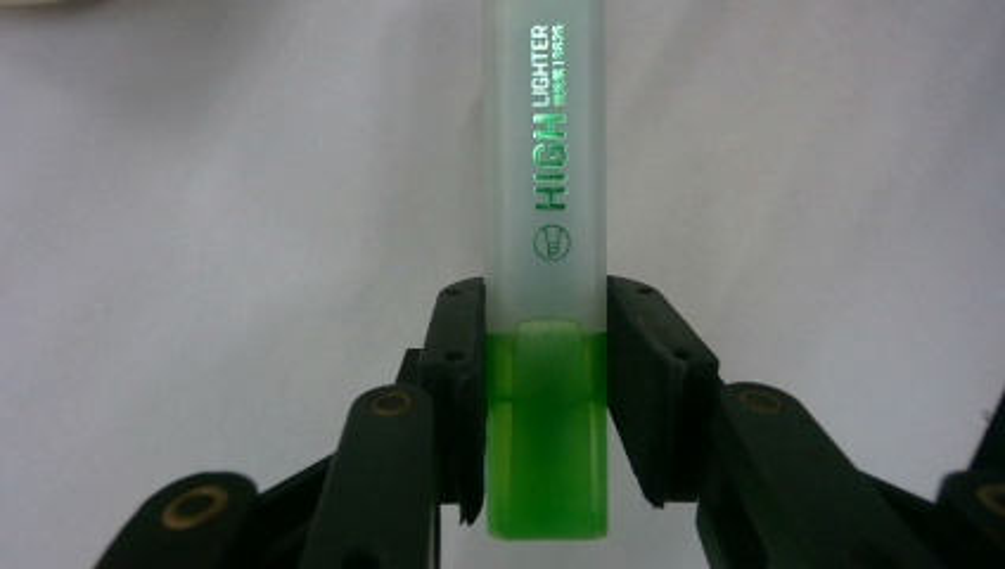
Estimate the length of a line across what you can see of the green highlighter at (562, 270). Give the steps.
Actual size ≈ 2.0 cm
Edges: (487, 270), (605, 270)
Size in pixels = 605 - 487 = 118 px
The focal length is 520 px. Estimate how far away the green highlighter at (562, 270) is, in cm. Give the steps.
Depth = focal length * actual size / size in pixels = 520 * 2.0 / 118 = 8.8 cm
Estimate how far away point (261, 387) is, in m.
0.130
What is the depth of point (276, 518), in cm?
6.1
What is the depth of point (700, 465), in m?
0.072
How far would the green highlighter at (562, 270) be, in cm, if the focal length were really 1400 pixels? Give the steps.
Depth = focal length * actual size / size in pixels = 1400 * 2.0 / 118 = 23.7 cm
